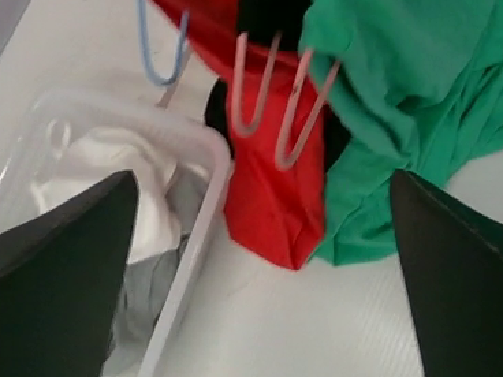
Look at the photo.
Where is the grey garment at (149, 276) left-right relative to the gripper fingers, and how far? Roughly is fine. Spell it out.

twelve centimetres left

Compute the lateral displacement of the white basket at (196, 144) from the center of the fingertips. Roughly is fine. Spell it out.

seven centimetres left

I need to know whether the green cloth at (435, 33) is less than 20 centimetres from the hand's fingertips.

no

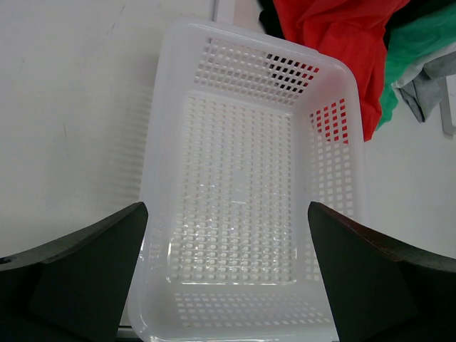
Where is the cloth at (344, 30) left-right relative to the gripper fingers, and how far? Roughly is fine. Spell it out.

seventeen centimetres right

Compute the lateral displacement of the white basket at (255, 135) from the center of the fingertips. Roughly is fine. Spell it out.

four centimetres right

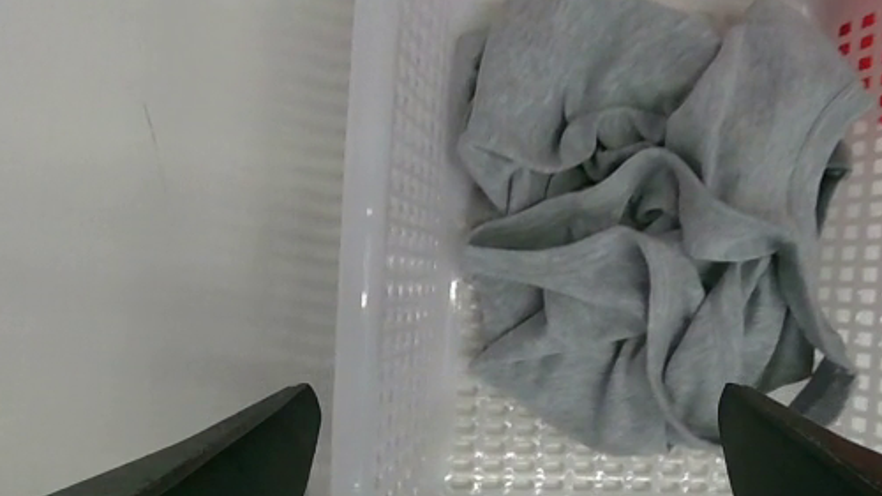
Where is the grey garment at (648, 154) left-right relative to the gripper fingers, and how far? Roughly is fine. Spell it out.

five centimetres right

